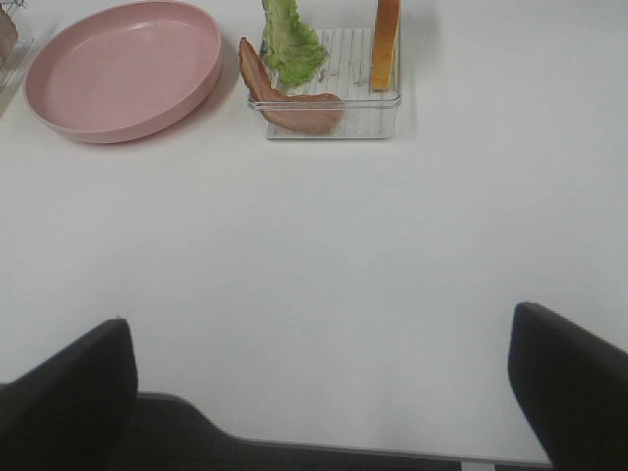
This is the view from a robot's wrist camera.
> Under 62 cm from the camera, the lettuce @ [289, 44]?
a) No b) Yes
b
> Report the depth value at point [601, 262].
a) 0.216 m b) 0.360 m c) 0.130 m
b
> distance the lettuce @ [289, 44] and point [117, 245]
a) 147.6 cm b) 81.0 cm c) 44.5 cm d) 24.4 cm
d
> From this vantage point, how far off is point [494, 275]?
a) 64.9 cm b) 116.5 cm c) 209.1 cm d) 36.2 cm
d
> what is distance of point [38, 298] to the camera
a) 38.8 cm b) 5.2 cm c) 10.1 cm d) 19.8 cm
a
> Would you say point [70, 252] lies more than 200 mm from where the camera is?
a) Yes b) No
a
